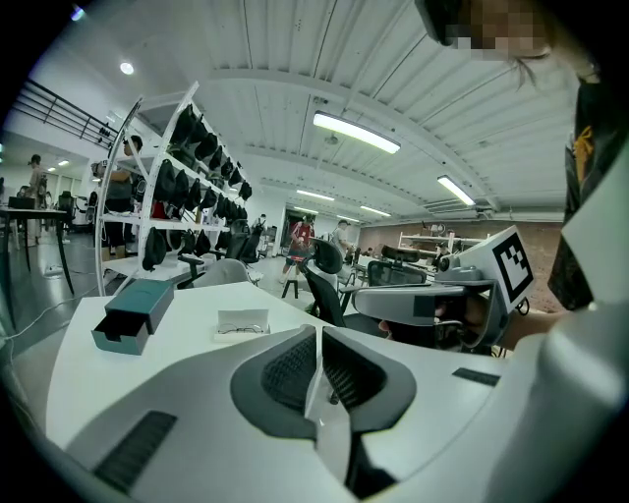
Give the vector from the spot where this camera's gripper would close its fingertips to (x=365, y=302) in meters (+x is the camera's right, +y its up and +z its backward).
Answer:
(0.036, 0.008, -0.024)

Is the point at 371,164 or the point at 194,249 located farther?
the point at 371,164

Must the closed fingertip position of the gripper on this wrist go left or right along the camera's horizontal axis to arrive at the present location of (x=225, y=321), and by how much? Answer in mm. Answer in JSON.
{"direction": "left", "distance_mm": 313}

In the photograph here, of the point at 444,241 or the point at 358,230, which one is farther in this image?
the point at 358,230

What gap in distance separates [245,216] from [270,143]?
178.9cm

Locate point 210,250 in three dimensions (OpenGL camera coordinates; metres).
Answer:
(-1.348, 0.047, -1.621)

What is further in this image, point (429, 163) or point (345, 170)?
point (345, 170)

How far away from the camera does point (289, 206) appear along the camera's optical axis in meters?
4.813

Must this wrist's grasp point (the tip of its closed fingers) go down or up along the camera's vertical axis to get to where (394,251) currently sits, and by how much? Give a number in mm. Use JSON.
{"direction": "up", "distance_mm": 77}

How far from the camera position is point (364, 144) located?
2262mm

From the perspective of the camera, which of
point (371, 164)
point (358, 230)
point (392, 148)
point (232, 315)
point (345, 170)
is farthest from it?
point (358, 230)

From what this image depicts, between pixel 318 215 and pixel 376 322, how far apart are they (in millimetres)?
4155

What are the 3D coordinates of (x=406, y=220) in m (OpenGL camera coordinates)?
(2.834, 1.082, -4.374)

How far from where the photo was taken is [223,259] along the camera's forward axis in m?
1.157

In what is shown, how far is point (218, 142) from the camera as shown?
108.5cm

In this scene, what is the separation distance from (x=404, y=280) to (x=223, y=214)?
208.6cm

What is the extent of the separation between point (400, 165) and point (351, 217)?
7.724 feet

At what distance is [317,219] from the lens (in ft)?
16.154

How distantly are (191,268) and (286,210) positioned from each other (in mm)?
4128

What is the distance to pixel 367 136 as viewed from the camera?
5.220 feet

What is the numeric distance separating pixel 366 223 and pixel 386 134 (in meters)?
3.199

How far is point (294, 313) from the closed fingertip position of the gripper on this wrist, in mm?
546

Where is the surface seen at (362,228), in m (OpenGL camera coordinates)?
(1.468, 0.865, -4.912)

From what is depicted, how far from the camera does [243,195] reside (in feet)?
7.369

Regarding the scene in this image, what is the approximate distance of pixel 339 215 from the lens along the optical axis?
15.924 ft

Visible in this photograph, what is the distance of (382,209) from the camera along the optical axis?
15.159 ft

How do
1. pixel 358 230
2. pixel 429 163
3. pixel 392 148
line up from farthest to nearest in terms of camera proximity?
pixel 358 230 > pixel 429 163 > pixel 392 148
